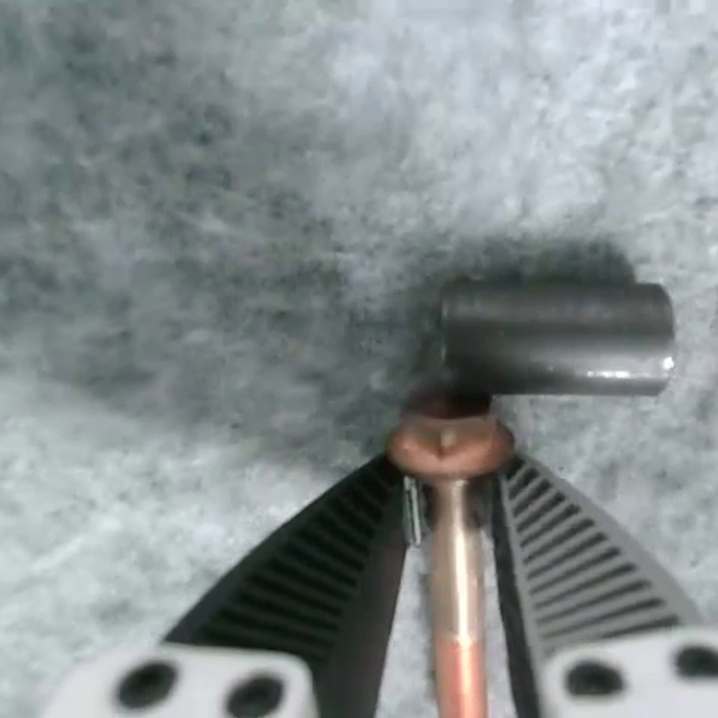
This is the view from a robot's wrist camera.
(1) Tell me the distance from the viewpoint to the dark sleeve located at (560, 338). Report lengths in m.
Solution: around 0.098 meters
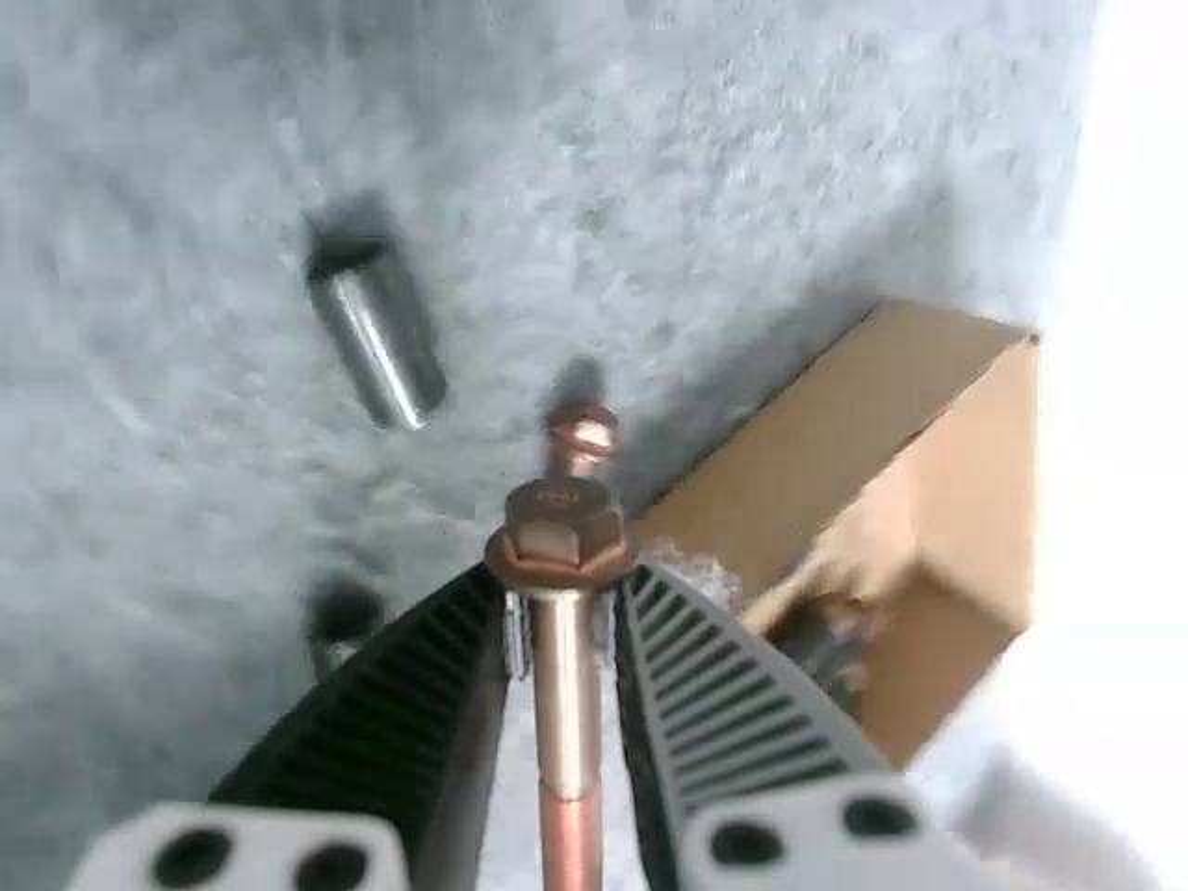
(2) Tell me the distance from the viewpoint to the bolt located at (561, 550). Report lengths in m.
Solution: around 0.107 meters
